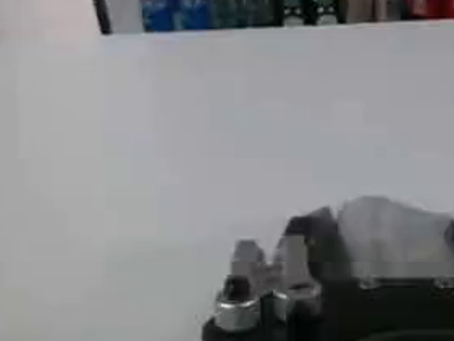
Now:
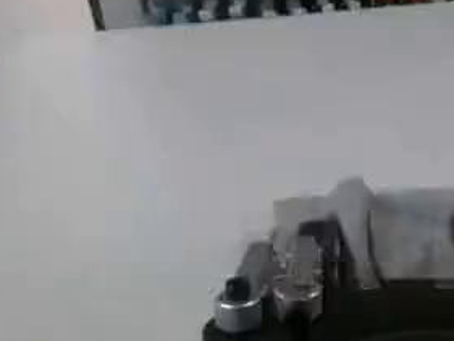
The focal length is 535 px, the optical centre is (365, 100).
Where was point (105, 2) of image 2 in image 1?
out of view
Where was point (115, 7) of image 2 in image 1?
out of view
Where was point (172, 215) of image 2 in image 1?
out of view
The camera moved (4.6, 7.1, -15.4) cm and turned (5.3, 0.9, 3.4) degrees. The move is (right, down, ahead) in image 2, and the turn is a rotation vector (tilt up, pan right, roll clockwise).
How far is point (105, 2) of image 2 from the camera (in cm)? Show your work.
In image 1: out of view, so can't triangulate
Estimated depth ≈ 116.8 cm
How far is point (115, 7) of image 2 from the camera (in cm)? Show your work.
In image 1: out of view, so can't triangulate
Estimated depth ≈ 121.9 cm
